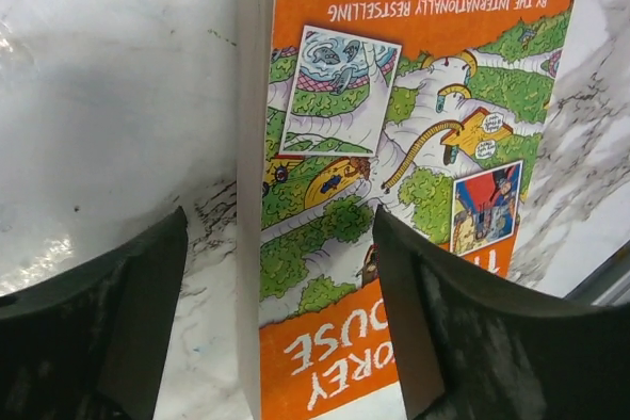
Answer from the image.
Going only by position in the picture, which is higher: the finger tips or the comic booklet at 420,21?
the comic booklet at 420,21
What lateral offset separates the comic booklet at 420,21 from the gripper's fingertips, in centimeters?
4.6 cm right
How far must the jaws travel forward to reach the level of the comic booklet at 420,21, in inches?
1.6 in
